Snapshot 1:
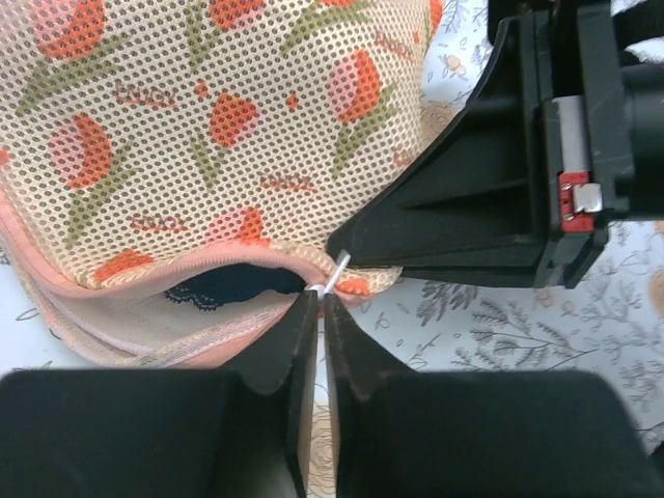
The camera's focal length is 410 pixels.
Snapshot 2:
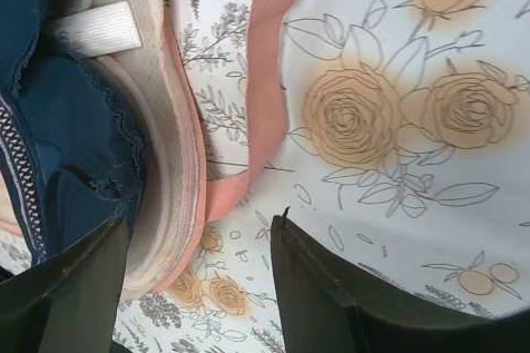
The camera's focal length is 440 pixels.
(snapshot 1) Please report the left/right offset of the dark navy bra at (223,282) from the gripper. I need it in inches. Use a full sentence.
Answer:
The arm's lateral step to align the jaws with the dark navy bra at (223,282) is 1.7in to the left.
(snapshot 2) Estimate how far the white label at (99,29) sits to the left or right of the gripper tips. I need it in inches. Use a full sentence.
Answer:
Lining my fingers up with the white label at (99,29) takes a sideways move of 2.0in to the left.
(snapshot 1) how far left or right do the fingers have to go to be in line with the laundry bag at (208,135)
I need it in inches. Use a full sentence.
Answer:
Measured sideways from the fingers, the position of the laundry bag at (208,135) is 1.8in to the left.
